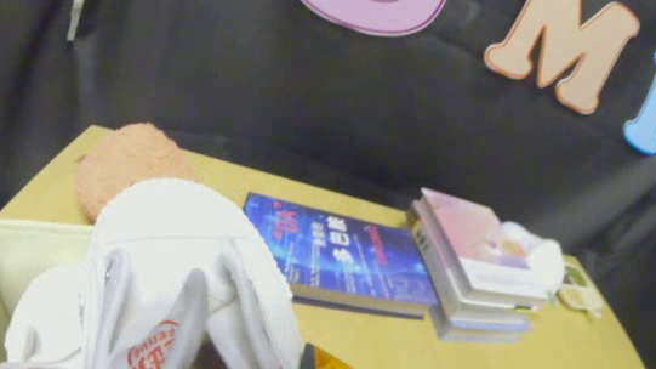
Find out if the blue book at pixel (346, 251) is farther than 0.9 meters from the camera

no

Which one's further back, pixel (297, 211) or pixel (599, 88)?

pixel (599, 88)

Pixel (150, 75) or pixel (435, 160): which one is farther away from the camera?

pixel (435, 160)

Let me check the distance from pixel (58, 51) to the blue book at pixel (346, 251).

0.629 meters

Tell which is farther away: pixel (306, 124) or pixel (69, 179).

pixel (306, 124)

